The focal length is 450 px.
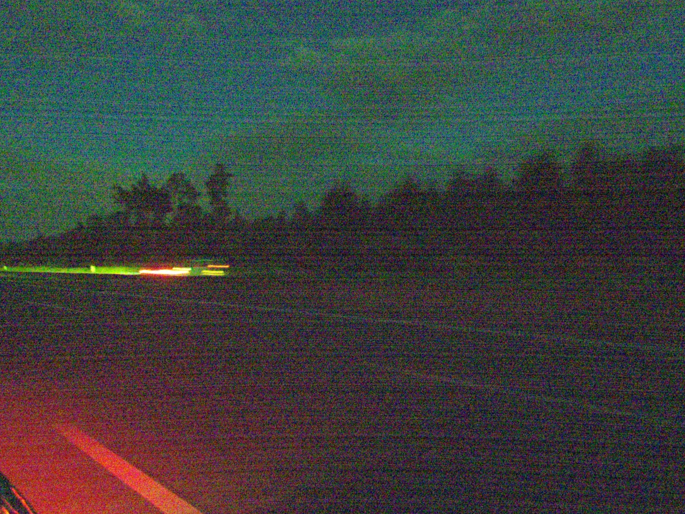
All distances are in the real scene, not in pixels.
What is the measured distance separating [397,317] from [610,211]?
142ft

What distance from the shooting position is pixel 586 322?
873 cm

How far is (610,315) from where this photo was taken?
8.55 m

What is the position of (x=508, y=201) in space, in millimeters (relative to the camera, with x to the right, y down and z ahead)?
(20187, -6524, 54215)

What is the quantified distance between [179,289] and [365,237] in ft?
166

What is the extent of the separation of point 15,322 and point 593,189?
171 ft

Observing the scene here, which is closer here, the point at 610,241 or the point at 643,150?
the point at 643,150

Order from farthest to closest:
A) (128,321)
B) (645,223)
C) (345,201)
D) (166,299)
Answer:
1. (345,201)
2. (645,223)
3. (166,299)
4. (128,321)

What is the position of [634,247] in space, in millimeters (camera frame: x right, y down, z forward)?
(27524, -908, 41900)

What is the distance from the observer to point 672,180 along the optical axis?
4177 cm

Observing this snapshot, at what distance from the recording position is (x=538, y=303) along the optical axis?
9.51 metres

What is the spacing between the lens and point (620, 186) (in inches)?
1728

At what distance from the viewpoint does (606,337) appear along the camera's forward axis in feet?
26.0

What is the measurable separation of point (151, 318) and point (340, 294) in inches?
205

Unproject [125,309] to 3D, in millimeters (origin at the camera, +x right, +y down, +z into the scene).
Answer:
(-6855, 1631, 14421)

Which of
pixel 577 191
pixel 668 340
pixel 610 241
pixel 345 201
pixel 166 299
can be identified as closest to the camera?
pixel 668 340

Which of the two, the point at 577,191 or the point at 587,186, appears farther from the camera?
the point at 587,186

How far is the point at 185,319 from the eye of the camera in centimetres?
1167

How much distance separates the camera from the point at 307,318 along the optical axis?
11.5 meters

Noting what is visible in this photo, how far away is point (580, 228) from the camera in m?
46.1

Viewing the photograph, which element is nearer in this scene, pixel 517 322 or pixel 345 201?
pixel 517 322

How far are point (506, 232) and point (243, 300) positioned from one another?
40.5 m

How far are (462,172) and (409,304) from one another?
58075mm
